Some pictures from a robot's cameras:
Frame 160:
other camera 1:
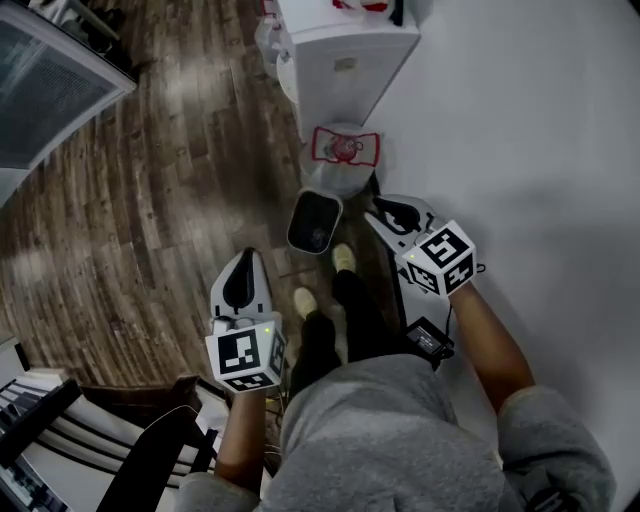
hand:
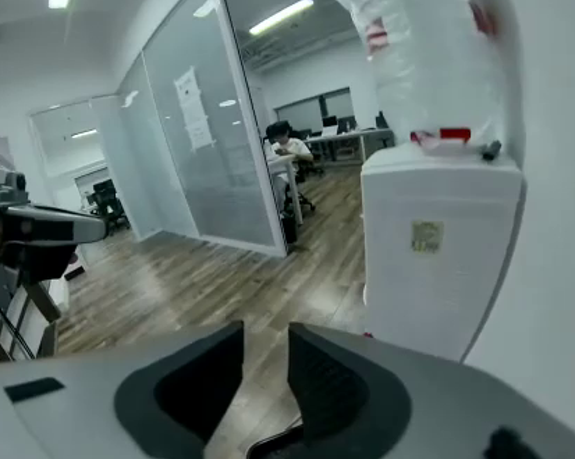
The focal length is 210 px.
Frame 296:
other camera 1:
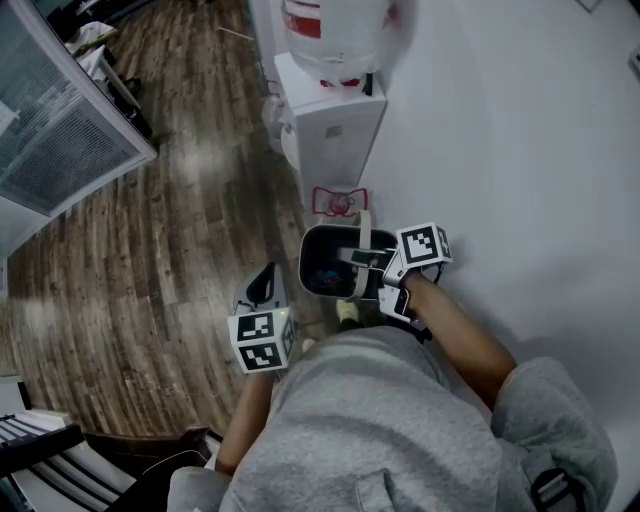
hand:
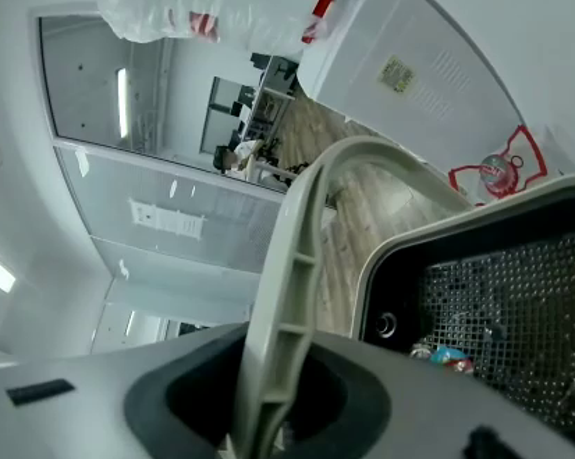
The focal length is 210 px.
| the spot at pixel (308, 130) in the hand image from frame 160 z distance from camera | 16.0 feet |
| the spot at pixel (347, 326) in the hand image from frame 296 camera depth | 4.4 feet |
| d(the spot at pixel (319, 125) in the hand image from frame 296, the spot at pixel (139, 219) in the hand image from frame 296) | 7.7 feet |
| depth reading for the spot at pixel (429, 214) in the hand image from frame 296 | 3.2 feet |
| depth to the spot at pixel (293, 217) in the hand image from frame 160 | 6.3 feet |
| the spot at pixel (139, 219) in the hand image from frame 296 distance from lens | 5.6 feet |
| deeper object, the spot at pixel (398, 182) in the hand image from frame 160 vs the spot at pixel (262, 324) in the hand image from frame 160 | the spot at pixel (262, 324) in the hand image from frame 160 |
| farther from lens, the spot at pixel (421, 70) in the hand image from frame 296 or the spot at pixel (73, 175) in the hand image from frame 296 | the spot at pixel (73, 175) in the hand image from frame 296 |
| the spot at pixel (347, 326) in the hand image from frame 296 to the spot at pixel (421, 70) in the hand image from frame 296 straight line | 4.6 feet |
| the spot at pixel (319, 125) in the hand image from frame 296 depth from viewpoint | 8.3 feet |
